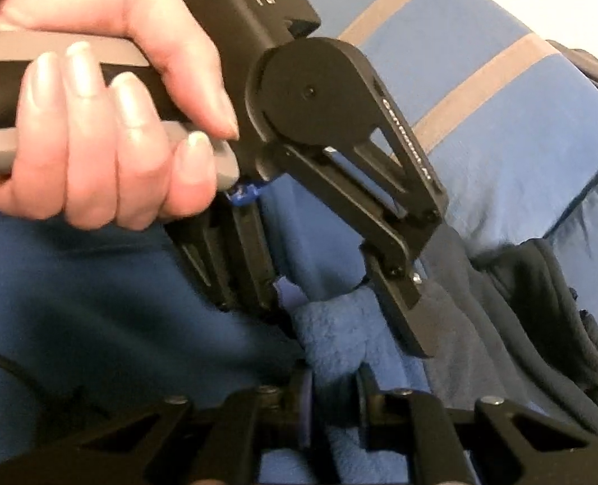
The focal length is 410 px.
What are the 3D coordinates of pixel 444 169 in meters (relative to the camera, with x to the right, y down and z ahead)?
(0.178, -0.092, 0.491)

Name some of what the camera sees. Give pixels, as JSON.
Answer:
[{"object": "blue fleece garment", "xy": [332, 334]}]

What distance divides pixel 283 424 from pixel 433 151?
0.47m

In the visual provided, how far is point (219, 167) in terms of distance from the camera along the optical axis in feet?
0.50

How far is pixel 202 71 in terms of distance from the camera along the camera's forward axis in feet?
0.44

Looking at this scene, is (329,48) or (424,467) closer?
(424,467)

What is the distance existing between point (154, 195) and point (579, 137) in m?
0.50

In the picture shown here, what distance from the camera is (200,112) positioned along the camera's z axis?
5.47 inches

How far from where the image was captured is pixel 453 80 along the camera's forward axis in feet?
1.63

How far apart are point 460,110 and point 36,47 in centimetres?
48.9

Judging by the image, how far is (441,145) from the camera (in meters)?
0.50

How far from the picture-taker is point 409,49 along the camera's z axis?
532 mm

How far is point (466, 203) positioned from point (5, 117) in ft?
1.54

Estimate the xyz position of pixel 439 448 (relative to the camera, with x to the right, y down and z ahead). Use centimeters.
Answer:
(2.5, 3.7, 6.5)

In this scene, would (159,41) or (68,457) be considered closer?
(68,457)

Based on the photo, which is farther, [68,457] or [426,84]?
[426,84]

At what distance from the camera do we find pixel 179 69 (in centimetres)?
13.4

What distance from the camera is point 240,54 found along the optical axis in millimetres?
154
